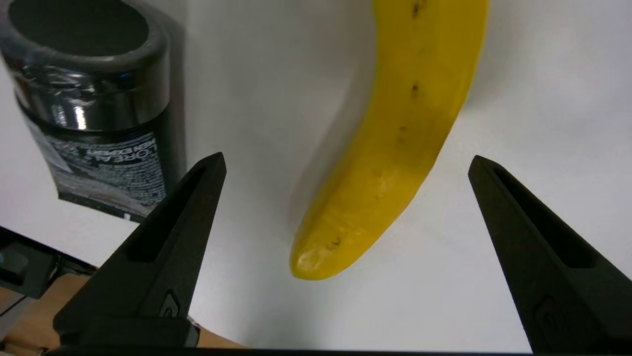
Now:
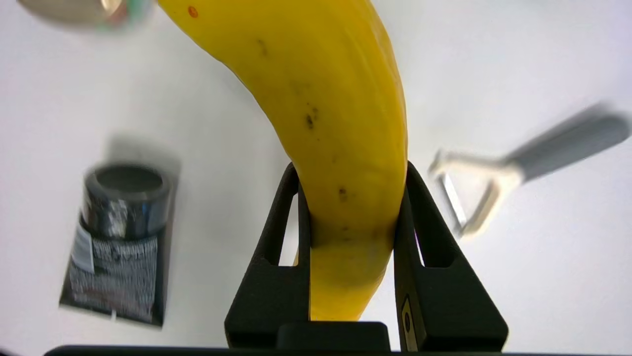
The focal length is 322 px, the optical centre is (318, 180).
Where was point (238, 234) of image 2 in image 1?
[283, 128]
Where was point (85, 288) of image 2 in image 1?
[77, 187]
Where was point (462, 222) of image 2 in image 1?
out of view
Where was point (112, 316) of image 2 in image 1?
[125, 218]
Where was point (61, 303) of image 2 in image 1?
[61, 199]
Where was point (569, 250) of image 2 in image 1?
out of view
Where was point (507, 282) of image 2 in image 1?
out of view
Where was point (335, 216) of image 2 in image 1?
moved
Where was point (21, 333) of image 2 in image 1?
[33, 220]
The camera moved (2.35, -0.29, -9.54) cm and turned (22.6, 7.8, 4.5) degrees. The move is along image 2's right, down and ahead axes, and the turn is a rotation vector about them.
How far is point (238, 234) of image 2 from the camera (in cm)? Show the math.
Match in image 1: (283, 128)
Lens distortion: small
With the camera's turn undone = (283, 128) rotated by (-22.6, -7.8, -4.5) degrees = (237, 262)
Parallax in y = 262 - 234 = 28 px
Pixels from centre = 262 - 180 = 82 px
Depth = (focal length × move down - pixels from centre × move ahead) / parallax = (322 × (-0.29) - 82 × (-9.54)) / 28 = (-93.38 - (-782.28)) / 28 = 688.9 / 28 = 24.6 cm
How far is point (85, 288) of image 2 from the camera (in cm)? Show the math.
Match in image 1: (77, 187)
Lens distortion: small
With the camera's turn undone = (77, 187) rotated by (-22.6, -7.8, -4.5) degrees = (-28, 360)
Parallax in x = -28 - 85 = -113 px
Pixels from centre = -28 - 318 = -346 px
Depth = (focal length × move right - pixels from centre × move ahead) / parallax = (322 × 2.35 - (-346) × (-9.54)) / (-113) = (756.7 - 3300.84) / (-113) = -2544.14 / (-113) = 22.5 cm
